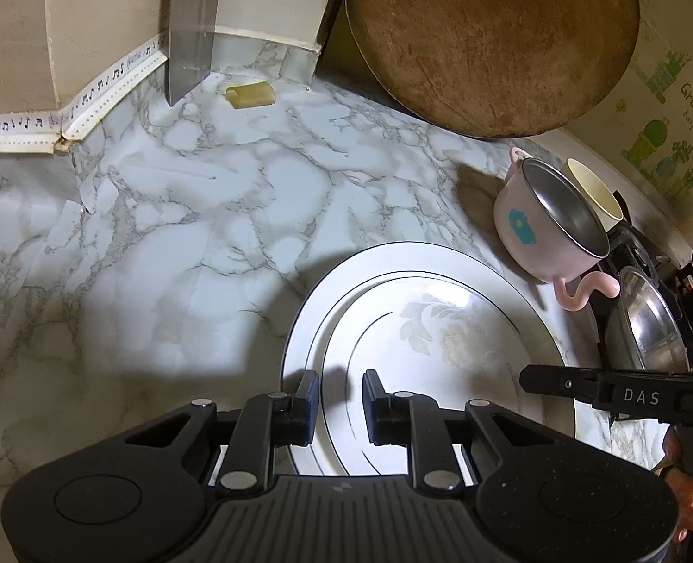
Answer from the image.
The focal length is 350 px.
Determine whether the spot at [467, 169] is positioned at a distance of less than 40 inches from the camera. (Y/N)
Y
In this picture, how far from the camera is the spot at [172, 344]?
Approximately 7.0 inches
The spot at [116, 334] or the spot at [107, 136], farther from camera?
The spot at [107, 136]
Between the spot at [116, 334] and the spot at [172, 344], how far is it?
Approximately 1.4 inches
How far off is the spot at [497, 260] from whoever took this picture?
Approximately 12.3 inches
